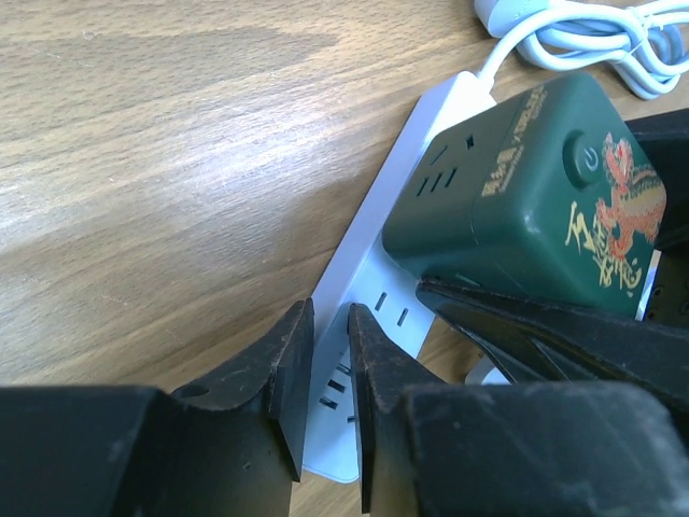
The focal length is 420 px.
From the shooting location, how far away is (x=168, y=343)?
14.5 centimetres

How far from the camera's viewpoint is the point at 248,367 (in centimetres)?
9.2

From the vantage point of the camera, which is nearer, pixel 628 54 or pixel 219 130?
pixel 219 130

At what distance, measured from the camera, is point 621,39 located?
246 mm

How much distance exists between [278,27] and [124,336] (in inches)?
5.12

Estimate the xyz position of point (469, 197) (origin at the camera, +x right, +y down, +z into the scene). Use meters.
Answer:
(0.033, -0.018, 0.112)

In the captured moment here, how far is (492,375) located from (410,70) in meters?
0.147

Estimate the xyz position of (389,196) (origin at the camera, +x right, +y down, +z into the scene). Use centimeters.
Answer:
(1.6, -2.7, 16.5)

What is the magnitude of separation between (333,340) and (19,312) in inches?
3.80

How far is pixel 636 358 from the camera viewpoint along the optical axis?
3.65 inches

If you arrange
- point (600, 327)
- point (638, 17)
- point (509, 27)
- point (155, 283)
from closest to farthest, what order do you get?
1. point (600, 327)
2. point (155, 283)
3. point (509, 27)
4. point (638, 17)

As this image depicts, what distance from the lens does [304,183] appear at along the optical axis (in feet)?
0.564

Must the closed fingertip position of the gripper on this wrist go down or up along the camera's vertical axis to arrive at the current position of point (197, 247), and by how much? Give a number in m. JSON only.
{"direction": "up", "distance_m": 0.022}

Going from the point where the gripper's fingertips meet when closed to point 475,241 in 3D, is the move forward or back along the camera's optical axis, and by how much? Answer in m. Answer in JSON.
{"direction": "back", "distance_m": 0.041}

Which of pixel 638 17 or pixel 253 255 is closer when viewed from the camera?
pixel 253 255

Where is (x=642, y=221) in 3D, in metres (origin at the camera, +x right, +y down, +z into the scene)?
(0.083, -0.012, 0.118)

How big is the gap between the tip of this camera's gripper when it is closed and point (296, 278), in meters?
0.028

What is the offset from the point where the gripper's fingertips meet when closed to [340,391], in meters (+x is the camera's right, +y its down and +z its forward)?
(0.003, 0.029, 0.001)

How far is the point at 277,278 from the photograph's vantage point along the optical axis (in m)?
0.166

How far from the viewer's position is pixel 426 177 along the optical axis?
0.142 meters

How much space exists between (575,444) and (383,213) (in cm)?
13.5

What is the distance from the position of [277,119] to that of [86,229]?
79 mm

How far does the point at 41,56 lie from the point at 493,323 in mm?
158

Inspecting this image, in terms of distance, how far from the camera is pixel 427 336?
208 millimetres

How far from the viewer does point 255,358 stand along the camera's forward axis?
0.099m

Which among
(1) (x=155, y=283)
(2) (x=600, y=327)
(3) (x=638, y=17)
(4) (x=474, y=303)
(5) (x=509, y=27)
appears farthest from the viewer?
(3) (x=638, y=17)
